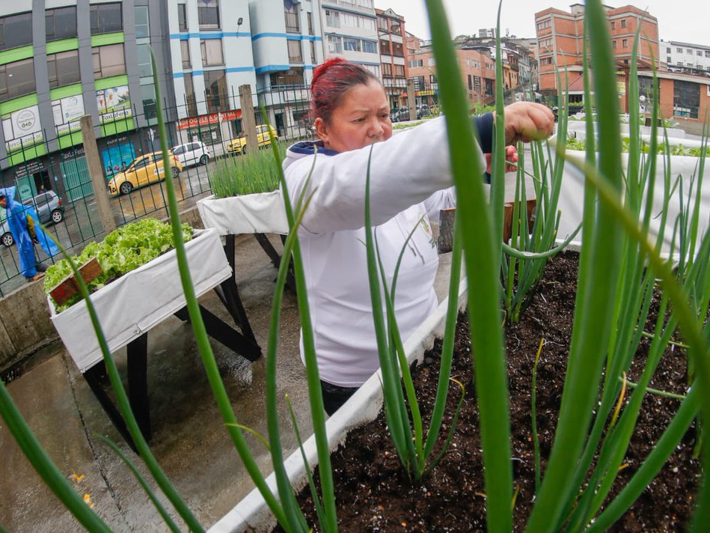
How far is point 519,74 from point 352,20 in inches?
1008

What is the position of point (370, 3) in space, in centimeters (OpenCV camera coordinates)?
(92, -1470, 2604)

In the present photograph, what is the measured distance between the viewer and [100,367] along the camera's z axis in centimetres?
201

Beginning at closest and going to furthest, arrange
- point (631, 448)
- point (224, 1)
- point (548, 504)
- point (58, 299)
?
point (548, 504), point (631, 448), point (58, 299), point (224, 1)

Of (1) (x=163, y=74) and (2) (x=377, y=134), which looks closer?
(2) (x=377, y=134)

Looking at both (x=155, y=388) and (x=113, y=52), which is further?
(x=113, y=52)

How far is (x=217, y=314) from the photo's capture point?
3.06 m

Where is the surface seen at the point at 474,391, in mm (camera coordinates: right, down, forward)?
(182, 190, 696)

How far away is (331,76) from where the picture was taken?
1.14 meters

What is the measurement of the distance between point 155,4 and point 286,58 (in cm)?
534

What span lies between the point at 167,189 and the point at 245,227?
2610mm

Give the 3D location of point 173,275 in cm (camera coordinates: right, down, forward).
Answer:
(-79, 4, 208)

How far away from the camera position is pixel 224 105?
59.3ft

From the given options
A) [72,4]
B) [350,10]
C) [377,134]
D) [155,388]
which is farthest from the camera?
[350,10]

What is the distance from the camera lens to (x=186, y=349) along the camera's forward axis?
278 cm

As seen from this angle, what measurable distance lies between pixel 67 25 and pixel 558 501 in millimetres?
20062

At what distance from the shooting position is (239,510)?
0.50 m

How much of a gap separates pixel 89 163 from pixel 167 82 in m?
15.2

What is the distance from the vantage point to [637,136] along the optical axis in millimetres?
466

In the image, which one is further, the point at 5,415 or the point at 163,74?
the point at 163,74

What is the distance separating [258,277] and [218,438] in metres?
1.72

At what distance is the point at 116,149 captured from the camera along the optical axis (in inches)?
588

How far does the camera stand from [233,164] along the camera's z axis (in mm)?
3041
